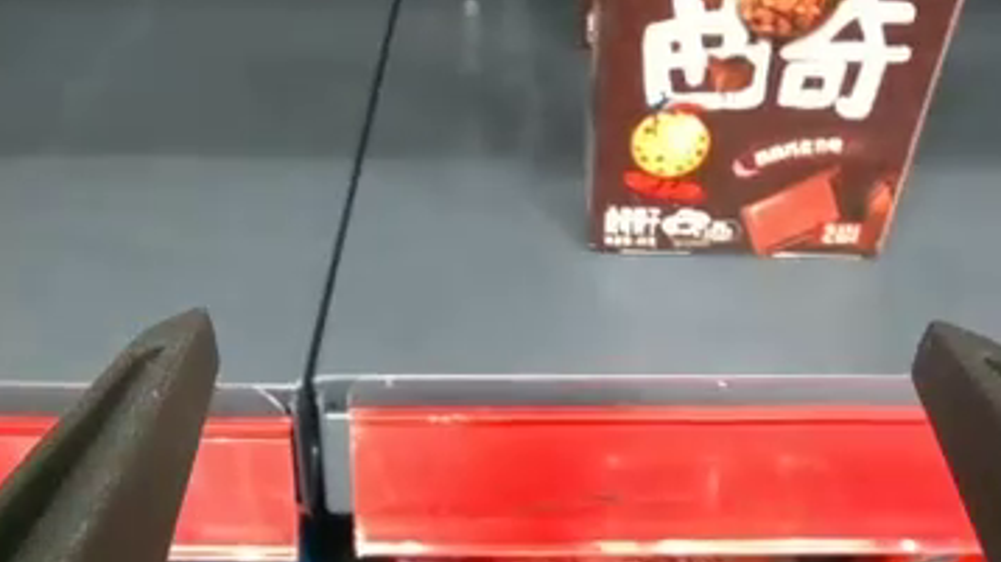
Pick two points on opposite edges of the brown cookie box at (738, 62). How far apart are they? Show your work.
True size: about 9.2 cm
Edge pixels: (594, 62), (940, 62)
Size in pixels = 940 - 594 = 346 px
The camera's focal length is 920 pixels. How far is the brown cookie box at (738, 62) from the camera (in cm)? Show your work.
Depth = focal length * true size / size in pixels = 920 * 9.2 / 346 = 24.5 cm
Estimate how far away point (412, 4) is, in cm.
44.8
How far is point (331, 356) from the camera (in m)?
0.250
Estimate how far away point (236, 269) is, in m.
0.281
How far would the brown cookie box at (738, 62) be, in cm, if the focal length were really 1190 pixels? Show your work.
Depth = focal length * true size / size in pixels = 1190 * 9.2 / 346 = 31.6 cm
